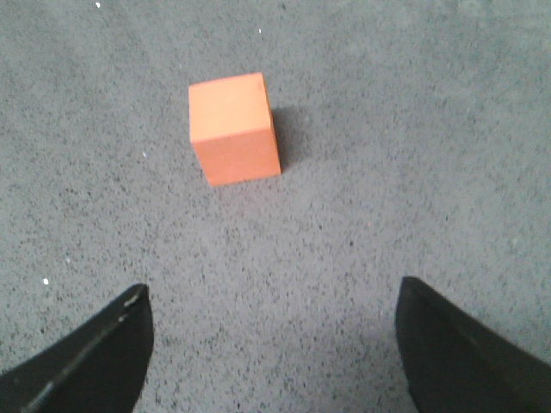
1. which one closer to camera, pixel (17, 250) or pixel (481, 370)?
pixel (481, 370)
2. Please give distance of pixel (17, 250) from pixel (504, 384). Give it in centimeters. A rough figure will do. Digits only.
38
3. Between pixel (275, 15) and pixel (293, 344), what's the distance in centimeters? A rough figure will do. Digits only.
36
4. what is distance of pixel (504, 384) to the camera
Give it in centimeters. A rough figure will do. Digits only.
7
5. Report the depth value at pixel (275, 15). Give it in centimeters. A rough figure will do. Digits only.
48
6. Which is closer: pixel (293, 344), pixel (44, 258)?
pixel (293, 344)
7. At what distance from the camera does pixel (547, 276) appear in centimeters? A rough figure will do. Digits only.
28
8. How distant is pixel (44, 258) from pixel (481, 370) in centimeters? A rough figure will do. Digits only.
35
